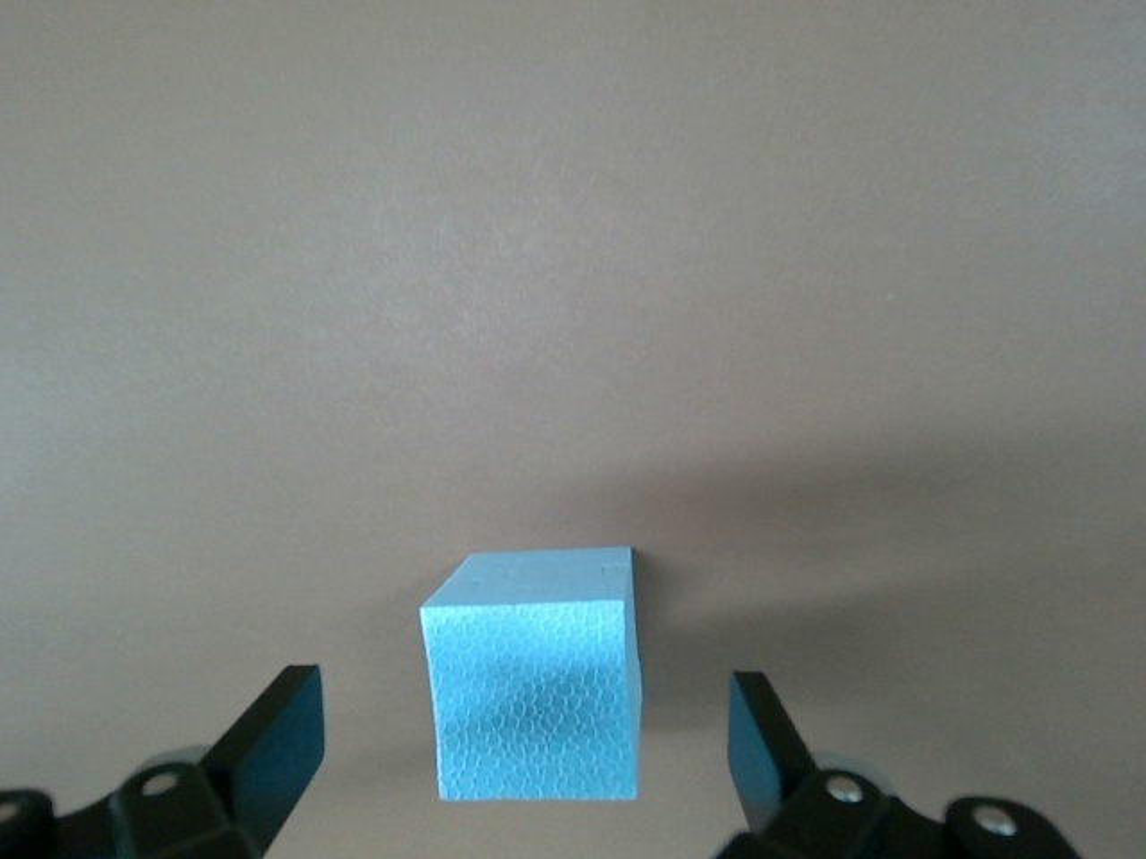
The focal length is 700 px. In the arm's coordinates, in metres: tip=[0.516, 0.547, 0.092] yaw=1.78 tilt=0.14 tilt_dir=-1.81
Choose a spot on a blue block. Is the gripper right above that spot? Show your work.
Blue block: pixel (538, 697)
Going straight down, the gripper lands at: (551, 639)
Gap right in the image ≈ -0.005 m
Gap up in the image ≈ -0.016 m
Image right, in the arm's axes = (cos(yaw), sin(yaw)) = (cos(1.78), sin(1.78)) = (-0.208, 0.978)
Image up, in the arm's axes = (-sin(yaw), cos(yaw)) = (-0.978, -0.208)
Move = gap right * image right + gap up * image up = -0.005 * (-0.208, 0.978) + (-0.016) * (-0.978, -0.208) = (0.017, -0.002) m
Target = tip + move = (0.516, 0.547) + (0.017, -0.002) = (0.533, 0.545) m
Length of the move = sqrt(0.017^2 + (-0.002)^2) = 0.017 m
Lined up (within 0.02 m)? 0.017 < 0.02, so yes
